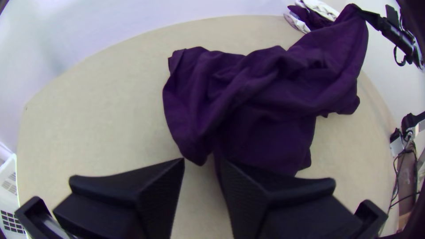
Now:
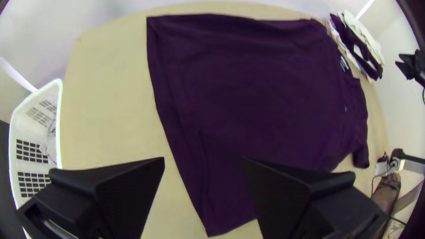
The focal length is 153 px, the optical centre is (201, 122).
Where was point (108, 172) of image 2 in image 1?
on the gripper
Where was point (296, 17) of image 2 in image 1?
[252, 19]
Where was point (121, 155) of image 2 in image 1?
out of view
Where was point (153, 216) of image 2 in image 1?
out of view
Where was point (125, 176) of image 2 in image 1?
on the gripper
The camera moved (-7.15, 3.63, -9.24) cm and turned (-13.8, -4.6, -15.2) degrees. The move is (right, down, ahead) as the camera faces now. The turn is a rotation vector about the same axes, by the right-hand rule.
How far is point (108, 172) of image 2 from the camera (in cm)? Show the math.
Match in image 1: it moves with the camera, so can't triangulate
Depth ~ 5.6 cm
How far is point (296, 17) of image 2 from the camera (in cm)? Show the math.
Match in image 1: (252, 19)
Lens distortion: too large to triangulate
Depth ~ 37.3 cm
